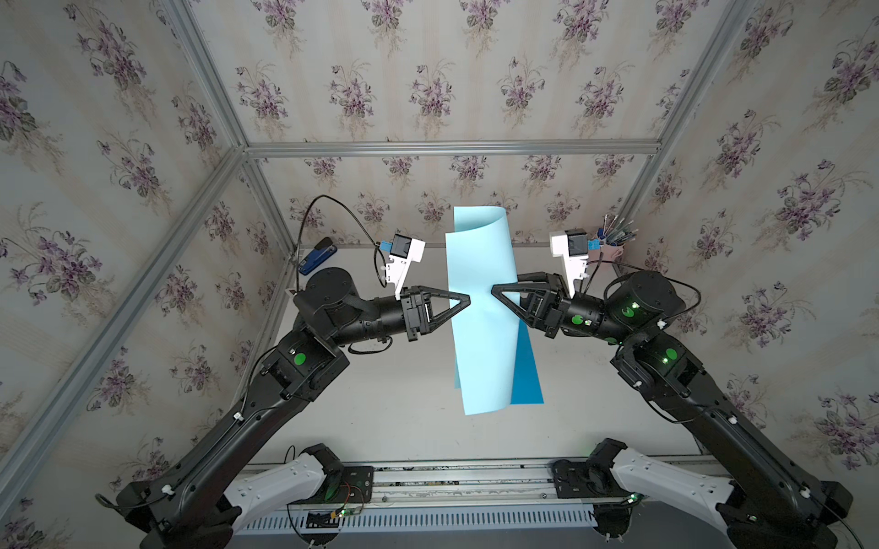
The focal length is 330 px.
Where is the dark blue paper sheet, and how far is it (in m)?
(526, 387), 0.894 m
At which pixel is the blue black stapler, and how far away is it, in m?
(325, 249), 1.169 m
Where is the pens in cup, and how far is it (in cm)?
(615, 233), 113.1 cm
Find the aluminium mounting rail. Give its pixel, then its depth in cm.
(529, 484), 76.1 cm
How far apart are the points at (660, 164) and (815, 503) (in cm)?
88.7
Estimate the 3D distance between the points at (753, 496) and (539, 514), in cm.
42.6
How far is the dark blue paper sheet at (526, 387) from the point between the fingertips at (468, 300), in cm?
50.5
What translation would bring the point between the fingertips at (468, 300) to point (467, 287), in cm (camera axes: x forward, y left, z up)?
0.0, 0.1, 2.0
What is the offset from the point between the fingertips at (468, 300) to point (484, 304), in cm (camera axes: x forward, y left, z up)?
0.2, -2.4, -0.6
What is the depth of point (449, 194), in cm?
111.7
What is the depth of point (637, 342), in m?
0.436
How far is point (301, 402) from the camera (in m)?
0.426
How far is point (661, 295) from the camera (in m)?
0.405
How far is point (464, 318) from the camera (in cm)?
50.2
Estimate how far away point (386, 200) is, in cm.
113.1
